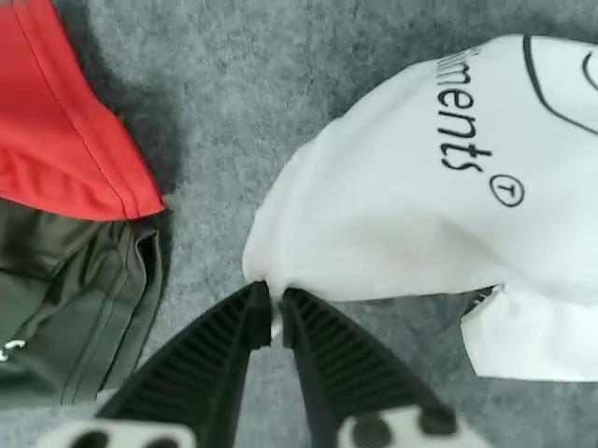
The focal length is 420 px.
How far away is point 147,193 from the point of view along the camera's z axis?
20.4cm

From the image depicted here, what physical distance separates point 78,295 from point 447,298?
20.9 centimetres

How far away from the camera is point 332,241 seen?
14.5cm

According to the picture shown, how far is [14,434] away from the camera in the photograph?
25.9 cm

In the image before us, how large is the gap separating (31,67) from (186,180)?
87mm

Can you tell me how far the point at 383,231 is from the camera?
5.77 inches

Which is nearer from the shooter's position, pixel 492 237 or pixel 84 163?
pixel 492 237

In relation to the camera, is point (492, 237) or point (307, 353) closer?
point (307, 353)

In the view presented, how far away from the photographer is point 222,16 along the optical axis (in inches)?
8.51

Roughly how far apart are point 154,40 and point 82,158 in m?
0.08

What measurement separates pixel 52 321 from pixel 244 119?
0.511 feet

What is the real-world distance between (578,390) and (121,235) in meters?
0.29

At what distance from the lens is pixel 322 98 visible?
22.5 centimetres

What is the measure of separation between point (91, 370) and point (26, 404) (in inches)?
1.81

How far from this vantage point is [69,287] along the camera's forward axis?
22.7 centimetres

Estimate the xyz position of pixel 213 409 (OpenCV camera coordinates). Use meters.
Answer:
(-0.016, 0.036, 0.083)

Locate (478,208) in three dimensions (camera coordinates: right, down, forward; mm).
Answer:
(64, -6, 149)

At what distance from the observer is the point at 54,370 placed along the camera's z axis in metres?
0.24

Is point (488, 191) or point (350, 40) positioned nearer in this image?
point (488, 191)

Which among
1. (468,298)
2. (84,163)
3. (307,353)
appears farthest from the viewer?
(468,298)

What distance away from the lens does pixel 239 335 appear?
108 millimetres

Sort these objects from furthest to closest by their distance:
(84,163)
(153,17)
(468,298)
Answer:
1. (468,298)
2. (153,17)
3. (84,163)

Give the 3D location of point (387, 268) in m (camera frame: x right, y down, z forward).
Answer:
(0.032, 0.015, 0.148)
